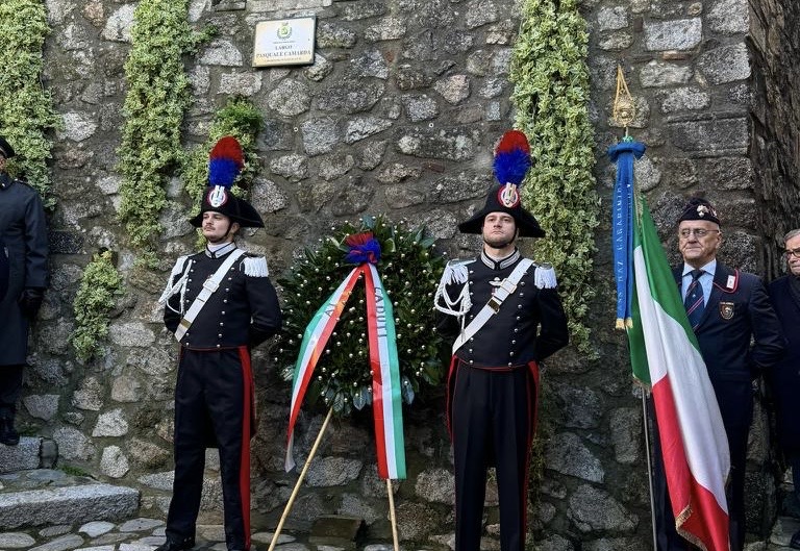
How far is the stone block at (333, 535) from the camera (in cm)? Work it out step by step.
Opposite edges: (310, 529), (363, 536)
Real span ≈ 29.6 cm
Span in the image = √((363 - 310)² + (536 - 529)²) = 53 px
Focal length ≈ 850 px
Depth = focal length × real span / span in the image = 850 × 29.6 / 53 = 474.7 cm
